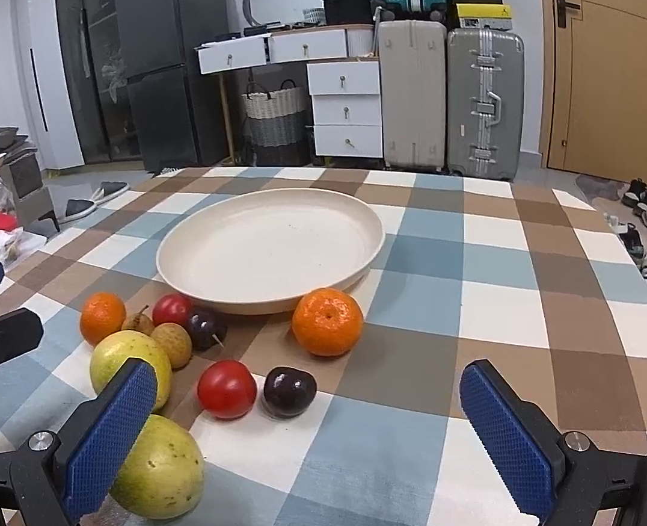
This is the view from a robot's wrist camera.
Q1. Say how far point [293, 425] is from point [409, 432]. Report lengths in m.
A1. ~0.07 m.

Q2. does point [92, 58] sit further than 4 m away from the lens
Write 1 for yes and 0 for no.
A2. 0

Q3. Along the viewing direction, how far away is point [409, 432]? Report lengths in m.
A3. ~0.19 m.

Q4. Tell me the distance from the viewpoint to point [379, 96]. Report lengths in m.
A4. ~1.79 m.

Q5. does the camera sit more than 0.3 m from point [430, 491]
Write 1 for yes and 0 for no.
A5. 0

